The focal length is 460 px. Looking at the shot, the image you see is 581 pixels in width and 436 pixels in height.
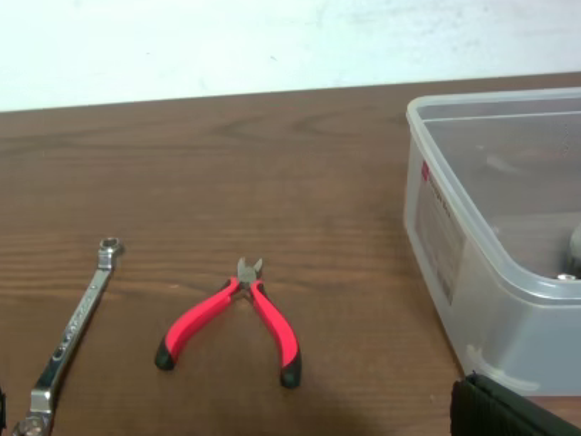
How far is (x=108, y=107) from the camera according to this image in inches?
22.90

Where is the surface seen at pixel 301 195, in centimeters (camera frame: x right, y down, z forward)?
(0.8, -2.0, 42.2)

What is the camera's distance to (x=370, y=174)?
450 millimetres

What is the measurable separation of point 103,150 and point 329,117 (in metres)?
0.259

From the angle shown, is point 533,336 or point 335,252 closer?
point 533,336

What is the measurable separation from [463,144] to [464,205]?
0.124 meters

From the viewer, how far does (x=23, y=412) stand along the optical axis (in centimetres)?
24.7

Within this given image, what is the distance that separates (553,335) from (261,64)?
46.1cm

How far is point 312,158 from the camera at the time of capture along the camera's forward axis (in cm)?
47.5

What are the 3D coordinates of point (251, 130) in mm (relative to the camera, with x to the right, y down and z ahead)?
(-46, -99, 524)

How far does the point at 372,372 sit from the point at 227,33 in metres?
0.437

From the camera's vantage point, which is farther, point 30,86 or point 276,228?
point 30,86

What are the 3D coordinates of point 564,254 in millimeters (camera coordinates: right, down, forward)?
(198, 27, 364)

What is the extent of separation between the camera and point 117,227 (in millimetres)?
384

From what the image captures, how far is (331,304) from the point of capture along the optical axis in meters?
0.322

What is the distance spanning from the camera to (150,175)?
1.472ft

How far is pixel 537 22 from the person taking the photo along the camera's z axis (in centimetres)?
60.4

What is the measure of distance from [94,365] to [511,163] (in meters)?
0.331

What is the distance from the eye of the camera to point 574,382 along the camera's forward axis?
262 millimetres

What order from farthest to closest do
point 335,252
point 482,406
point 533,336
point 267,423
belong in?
point 335,252 > point 267,423 > point 533,336 > point 482,406

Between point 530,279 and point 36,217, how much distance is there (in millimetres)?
381

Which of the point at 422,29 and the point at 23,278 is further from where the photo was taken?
the point at 422,29

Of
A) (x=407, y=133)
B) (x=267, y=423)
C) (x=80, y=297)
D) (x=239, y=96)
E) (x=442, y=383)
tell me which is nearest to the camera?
(x=267, y=423)
